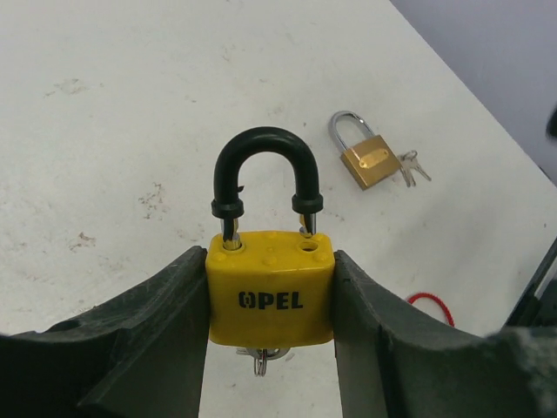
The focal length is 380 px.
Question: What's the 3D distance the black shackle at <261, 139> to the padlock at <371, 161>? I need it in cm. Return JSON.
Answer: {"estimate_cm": 35.7}

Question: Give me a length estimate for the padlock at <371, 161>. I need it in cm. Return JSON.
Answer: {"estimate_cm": 10.3}

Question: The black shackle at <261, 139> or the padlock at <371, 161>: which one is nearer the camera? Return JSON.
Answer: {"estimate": "black shackle"}

